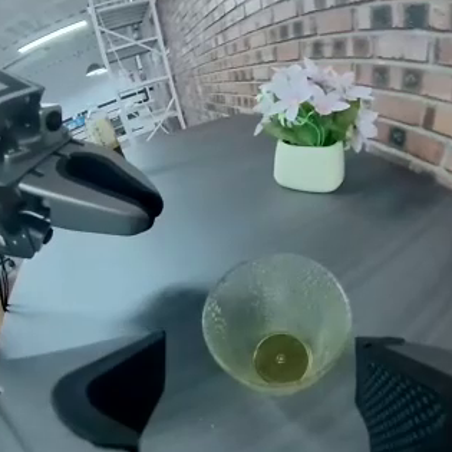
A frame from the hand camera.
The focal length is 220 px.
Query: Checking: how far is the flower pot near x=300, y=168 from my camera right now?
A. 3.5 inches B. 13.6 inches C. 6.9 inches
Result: B
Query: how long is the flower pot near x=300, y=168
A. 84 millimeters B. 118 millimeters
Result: B
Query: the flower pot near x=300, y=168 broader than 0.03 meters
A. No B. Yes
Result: B
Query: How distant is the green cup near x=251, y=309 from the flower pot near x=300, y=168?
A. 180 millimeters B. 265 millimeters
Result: B
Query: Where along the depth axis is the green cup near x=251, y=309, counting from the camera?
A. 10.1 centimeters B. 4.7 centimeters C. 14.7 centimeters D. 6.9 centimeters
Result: C
